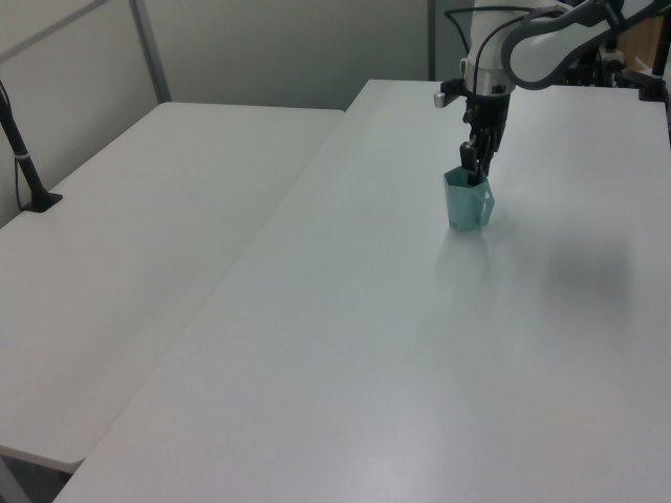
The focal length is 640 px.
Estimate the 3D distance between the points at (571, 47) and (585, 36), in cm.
2.3
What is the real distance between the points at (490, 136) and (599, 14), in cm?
31.1
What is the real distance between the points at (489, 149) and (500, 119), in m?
0.10
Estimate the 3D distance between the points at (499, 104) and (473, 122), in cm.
5.6
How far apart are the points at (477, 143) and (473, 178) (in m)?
0.08
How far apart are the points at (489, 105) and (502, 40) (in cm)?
11.6
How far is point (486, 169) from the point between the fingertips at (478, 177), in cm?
2.4
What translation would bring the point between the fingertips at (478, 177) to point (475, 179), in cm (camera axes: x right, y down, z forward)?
-1.2, 0.7, -2.8
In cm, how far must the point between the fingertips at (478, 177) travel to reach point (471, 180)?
3.3
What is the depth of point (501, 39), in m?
1.04
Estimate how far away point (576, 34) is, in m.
0.91
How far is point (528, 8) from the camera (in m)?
1.01
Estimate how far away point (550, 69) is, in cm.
94.3
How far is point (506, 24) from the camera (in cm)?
102.2
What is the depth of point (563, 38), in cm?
91.8
